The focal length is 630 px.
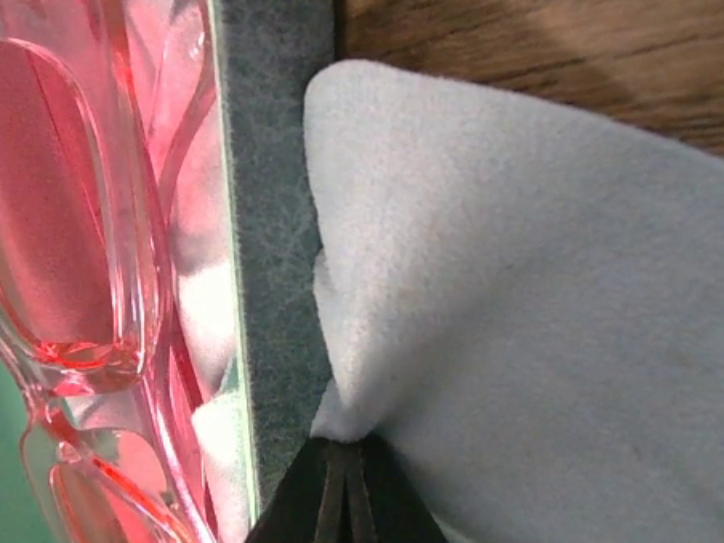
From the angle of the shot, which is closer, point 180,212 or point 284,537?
point 284,537

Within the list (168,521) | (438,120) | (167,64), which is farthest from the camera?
(168,521)

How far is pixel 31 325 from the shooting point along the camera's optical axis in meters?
0.107

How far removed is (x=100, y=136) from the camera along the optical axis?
0.292ft

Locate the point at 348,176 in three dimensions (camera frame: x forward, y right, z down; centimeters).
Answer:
(6.9, -0.2, -1.1)

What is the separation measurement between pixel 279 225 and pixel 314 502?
3.2 cm

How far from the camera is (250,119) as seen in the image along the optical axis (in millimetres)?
64

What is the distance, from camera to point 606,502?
6.6cm

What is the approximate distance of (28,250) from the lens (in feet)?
0.336

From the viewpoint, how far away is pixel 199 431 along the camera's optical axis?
10.5cm

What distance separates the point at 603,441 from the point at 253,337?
0.040 meters

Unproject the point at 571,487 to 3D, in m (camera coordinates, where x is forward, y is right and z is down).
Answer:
(0.069, 0.022, 0.023)

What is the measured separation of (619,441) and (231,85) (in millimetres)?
52

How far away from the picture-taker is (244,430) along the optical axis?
0.081 m

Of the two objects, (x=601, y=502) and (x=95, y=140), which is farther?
(x=95, y=140)

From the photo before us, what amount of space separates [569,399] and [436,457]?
2.2 centimetres

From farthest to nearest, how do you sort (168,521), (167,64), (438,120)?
(168,521) → (167,64) → (438,120)

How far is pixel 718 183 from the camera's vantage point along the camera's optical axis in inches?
1.90

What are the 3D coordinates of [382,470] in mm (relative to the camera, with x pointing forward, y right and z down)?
(80, 2, 25)

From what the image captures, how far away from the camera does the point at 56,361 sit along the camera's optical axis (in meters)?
0.106

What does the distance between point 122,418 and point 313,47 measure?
0.078 m
